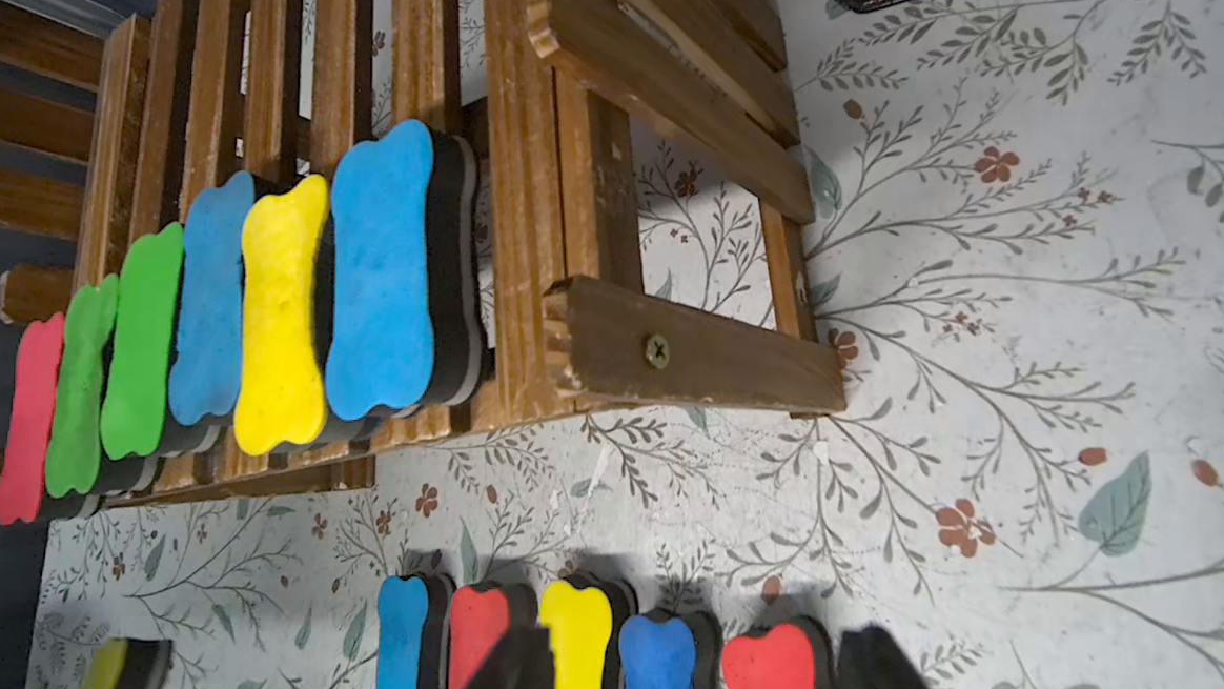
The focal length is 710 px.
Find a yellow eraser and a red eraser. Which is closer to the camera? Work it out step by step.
Yellow eraser: pixel (280, 413), depth ≈ 19.3 cm
Red eraser: pixel (777, 663), depth ≈ 26.3 cm
Comparison: 19.3 < 26.3
Answer: yellow eraser
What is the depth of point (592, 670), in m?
0.30
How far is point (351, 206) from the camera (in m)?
0.20
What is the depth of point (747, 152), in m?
0.26
